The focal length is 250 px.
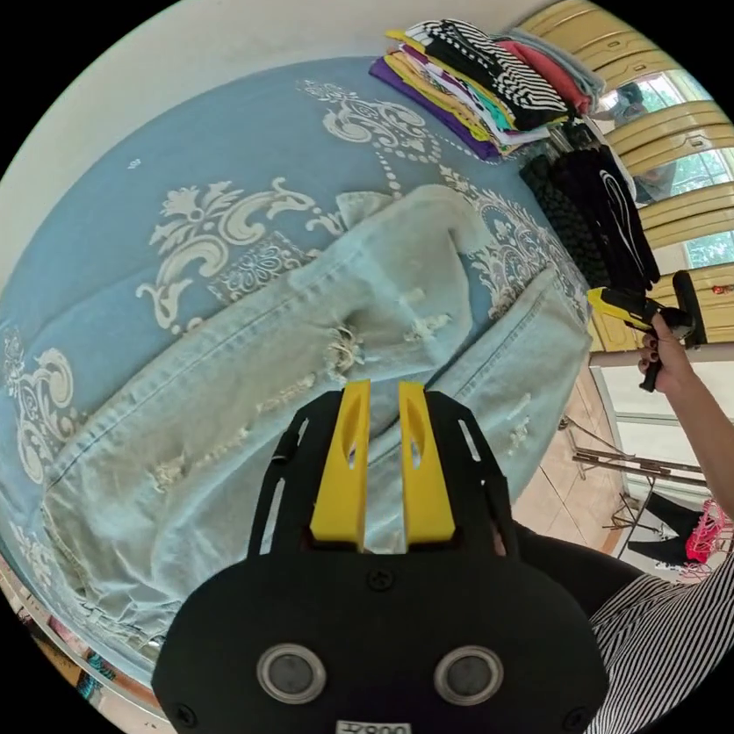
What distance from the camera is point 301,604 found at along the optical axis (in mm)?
36

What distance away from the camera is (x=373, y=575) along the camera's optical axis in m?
0.043

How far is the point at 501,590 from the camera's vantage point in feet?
0.117

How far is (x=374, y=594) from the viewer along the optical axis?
39mm

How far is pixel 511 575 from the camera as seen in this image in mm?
38

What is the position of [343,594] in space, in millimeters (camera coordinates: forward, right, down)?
(39, -6, 49)

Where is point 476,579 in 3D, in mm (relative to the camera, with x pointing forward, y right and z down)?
(39, 25, 48)

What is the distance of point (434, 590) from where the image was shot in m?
0.039

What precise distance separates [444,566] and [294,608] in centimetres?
3.6

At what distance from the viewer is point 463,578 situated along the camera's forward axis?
40mm

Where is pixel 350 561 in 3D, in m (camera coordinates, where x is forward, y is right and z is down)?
(0.046, -0.004, 0.045)

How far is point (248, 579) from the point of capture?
0.041 metres

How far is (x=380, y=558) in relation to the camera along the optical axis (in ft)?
0.152
